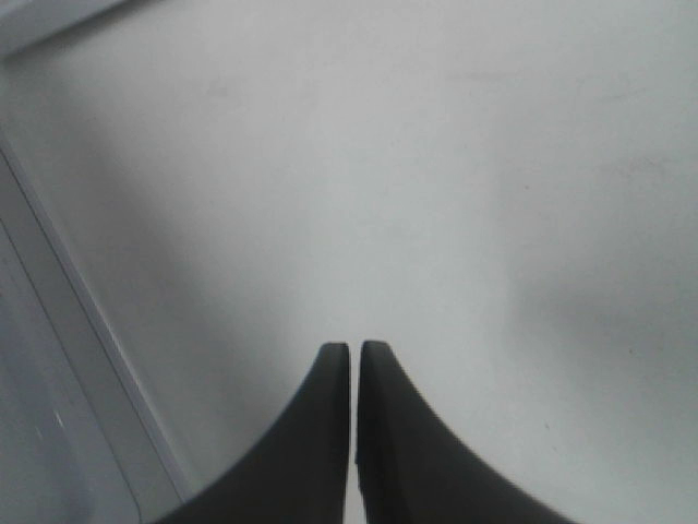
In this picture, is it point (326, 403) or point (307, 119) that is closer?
point (326, 403)

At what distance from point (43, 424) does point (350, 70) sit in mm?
233

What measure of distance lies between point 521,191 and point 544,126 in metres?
0.023

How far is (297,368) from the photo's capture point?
231mm

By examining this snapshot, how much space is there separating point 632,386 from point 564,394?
2.0 centimetres

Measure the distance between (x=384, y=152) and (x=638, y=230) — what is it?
0.308ft

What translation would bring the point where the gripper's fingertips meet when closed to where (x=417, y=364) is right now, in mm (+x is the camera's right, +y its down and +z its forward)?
(25, 15, 86)

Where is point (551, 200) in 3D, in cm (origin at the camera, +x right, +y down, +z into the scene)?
(6.9, -1.4, 18.6)

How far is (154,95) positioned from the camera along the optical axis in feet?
0.909

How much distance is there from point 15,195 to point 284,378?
0.202 m

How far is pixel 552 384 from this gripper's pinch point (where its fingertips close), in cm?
9.4

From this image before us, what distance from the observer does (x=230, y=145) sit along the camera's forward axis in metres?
0.253

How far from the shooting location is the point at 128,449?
0.271 metres

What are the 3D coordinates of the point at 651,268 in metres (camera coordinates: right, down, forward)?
(0.094, 0.009, 0.171)

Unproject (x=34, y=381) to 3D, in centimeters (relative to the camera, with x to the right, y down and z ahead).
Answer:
(-16.3, 7.3, 28.4)

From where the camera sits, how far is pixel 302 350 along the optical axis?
0.756 feet

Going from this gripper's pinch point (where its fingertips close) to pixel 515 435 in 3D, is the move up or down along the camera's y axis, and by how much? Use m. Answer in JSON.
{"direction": "down", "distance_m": 0.036}

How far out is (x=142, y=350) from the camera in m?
0.274

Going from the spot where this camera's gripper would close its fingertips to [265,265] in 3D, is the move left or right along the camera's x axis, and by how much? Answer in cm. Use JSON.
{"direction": "left", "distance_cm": 3.7}

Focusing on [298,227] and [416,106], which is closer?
[416,106]

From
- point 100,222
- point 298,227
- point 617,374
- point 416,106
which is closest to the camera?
point 617,374

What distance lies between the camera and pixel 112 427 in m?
0.275

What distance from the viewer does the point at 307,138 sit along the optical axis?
0.766 feet

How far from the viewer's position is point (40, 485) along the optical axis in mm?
275

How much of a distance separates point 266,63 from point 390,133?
0.072 m

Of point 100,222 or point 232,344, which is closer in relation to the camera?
point 232,344

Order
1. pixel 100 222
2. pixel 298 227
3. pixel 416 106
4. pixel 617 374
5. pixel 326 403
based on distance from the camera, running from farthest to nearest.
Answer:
pixel 100 222
pixel 298 227
pixel 416 106
pixel 617 374
pixel 326 403
